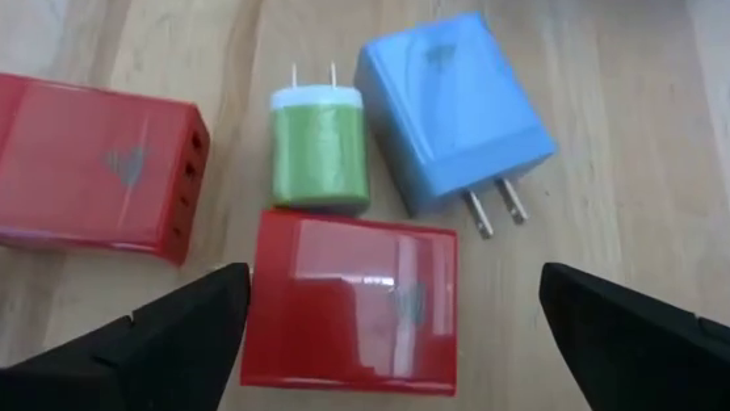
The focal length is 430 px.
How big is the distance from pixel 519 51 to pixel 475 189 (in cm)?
7.6

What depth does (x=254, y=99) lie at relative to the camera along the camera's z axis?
149 mm

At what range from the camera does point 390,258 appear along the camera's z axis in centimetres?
11.0

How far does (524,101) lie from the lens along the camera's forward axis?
5.19 inches

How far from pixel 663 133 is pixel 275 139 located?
0.155 meters

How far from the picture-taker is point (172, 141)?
114 mm

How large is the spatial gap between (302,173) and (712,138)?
0.170 metres

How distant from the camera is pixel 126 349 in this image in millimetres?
62

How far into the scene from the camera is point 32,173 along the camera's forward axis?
0.102 meters

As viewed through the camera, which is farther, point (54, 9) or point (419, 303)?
point (54, 9)

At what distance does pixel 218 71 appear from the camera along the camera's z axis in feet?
0.494

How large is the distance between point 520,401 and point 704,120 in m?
0.138

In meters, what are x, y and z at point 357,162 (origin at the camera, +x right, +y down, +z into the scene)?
(-0.002, -0.012, 0.119)

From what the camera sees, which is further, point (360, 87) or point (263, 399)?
point (360, 87)

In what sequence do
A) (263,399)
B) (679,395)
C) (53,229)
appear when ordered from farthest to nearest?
(263,399) → (53,229) → (679,395)

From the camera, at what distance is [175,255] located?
120mm

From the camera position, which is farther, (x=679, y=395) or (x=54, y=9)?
(x=54, y=9)

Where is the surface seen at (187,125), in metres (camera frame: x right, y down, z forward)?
(-0.050, -0.022, 0.117)

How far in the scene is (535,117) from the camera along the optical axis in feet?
0.429

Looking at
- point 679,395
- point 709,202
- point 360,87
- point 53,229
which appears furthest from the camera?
point 709,202

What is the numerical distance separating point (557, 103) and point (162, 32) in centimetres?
15.2

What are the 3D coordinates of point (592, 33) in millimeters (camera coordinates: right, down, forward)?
(96, -72, 181)
